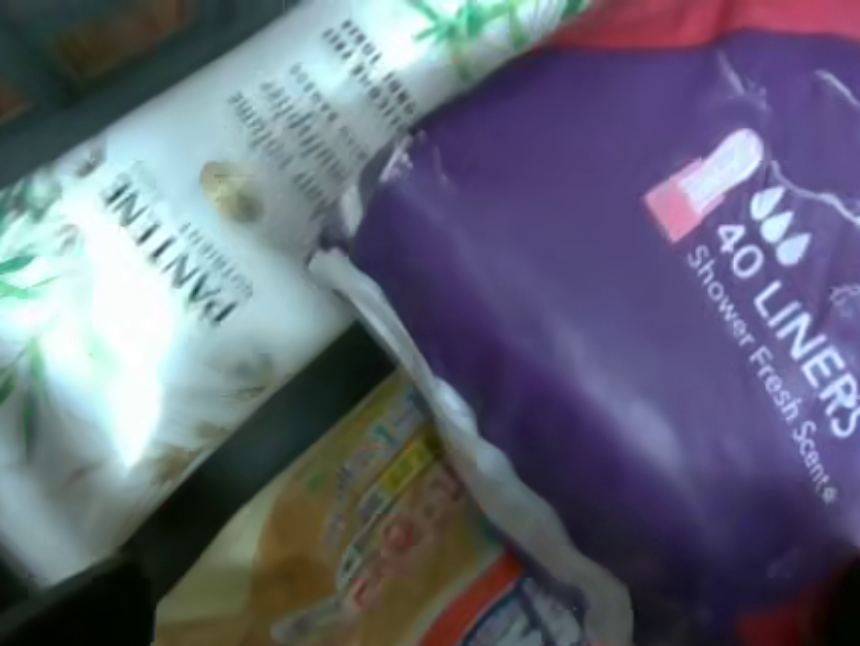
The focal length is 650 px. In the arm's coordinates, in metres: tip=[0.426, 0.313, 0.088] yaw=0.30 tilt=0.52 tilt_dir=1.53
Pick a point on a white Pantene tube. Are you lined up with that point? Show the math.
White Pantene tube: pixel (69, 340)
Going straight down, the gripper lands at: (452, 558)
Gap right in the image ≈ -0.071 m
Gap up in the image ≈ 0.038 m
Image right, in the arm's axes = (cos(yaw), sin(yaw)) = (cos(0.30), sin(0.30)) = (0.955, 0.296)
Image up, in the arm's axes = (-sin(yaw), cos(yaw)) = (-0.296, 0.955)
Move = gap right × image right + gap up × image up = -0.071 × (0.955, 0.296) + 0.038 × (-0.296, 0.955) = (-0.079, 0.015) m
Target = tip + move = (0.426, 0.313) + (-0.079, 0.015) = (0.347, 0.328) m
Distance to move = √((-0.079)² + 0.015²) = 0.080 m
Lined up (within 0.02 m)? 0.080 ≥ 0.02, so no
